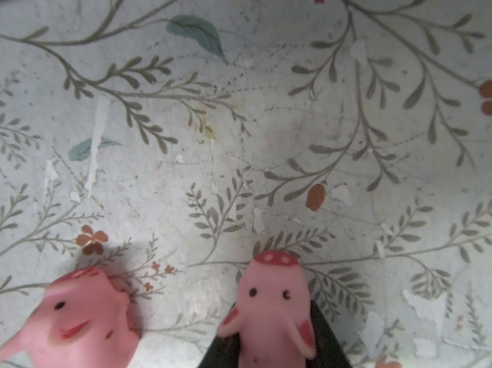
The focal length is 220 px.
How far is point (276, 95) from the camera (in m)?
0.087
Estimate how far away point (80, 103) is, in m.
0.092
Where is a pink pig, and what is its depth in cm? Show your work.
Position in the image: (268, 318)
Edges: (219, 326), (309, 316)
Apparent span = sqrt((309 - 219)^2 + (326 - 316)^2) = 91 px
True span: about 3.2 cm
Depth = focal length * true span / apparent span = 220 * 3.2 / 91 = 7.7 cm
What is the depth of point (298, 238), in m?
0.093
